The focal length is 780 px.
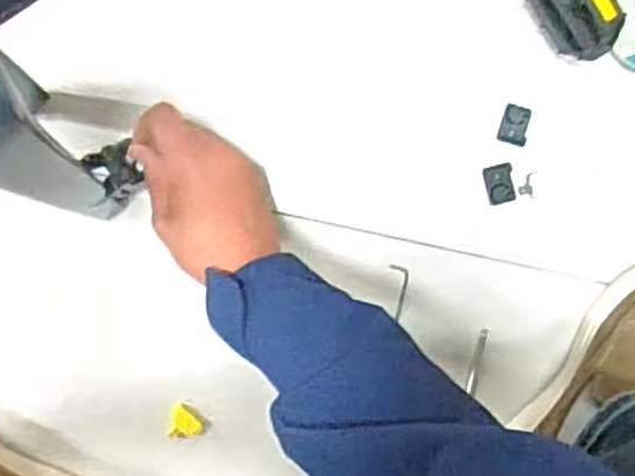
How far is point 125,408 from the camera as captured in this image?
733mm

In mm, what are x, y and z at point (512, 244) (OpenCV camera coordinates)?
(187, 6, 727)

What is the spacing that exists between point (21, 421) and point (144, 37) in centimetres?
35.9

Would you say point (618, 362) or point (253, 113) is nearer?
point (618, 362)

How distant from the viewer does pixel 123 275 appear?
2.405ft

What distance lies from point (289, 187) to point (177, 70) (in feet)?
0.490

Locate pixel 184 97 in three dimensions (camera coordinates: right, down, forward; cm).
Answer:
(-12.0, -12.9, 74.0)

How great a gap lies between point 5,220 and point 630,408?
544 mm

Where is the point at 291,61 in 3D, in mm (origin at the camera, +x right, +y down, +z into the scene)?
(-22, -165, 743)

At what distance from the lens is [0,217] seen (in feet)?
2.318

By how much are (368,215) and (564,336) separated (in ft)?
0.734

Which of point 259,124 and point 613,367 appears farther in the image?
point 259,124

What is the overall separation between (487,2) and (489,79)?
68 mm

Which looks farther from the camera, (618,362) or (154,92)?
(154,92)

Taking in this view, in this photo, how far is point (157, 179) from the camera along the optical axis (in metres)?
0.548

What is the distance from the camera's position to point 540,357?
0.727 meters

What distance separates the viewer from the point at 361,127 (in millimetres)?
757

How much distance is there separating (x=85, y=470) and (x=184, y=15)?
42.5 cm

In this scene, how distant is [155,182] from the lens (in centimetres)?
55.1

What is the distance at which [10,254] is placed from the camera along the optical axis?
713mm

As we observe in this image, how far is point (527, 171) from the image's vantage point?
2.317 ft
